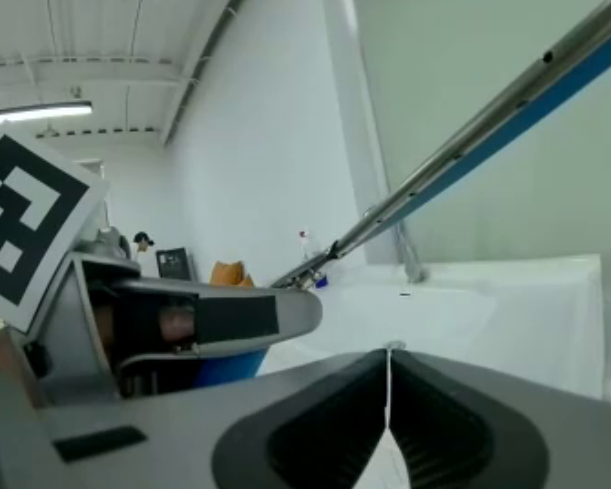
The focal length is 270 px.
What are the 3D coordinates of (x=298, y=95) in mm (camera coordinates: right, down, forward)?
(-64, -717, 1253)

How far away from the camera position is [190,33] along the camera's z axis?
2.196 meters

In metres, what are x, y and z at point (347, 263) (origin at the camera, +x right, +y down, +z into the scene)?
(0.175, 0.083, 1.171)

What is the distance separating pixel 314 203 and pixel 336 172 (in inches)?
8.55

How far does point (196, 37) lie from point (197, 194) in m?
1.602

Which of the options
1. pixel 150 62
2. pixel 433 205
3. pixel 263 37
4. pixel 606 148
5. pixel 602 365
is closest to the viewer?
pixel 602 365

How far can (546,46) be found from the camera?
48.4cm

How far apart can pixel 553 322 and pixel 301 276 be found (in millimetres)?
471

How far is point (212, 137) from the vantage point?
2427 mm

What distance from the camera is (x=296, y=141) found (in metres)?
1.324

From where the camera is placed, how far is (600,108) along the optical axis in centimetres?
41.2

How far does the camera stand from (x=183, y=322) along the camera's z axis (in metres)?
0.125

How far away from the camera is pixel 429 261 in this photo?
1036mm

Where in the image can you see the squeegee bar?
[502,126]

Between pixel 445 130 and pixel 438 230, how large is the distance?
15.29 inches

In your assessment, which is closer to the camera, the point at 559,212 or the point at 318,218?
the point at 559,212

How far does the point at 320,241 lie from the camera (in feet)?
4.303

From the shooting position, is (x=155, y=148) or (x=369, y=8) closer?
(x=369, y=8)
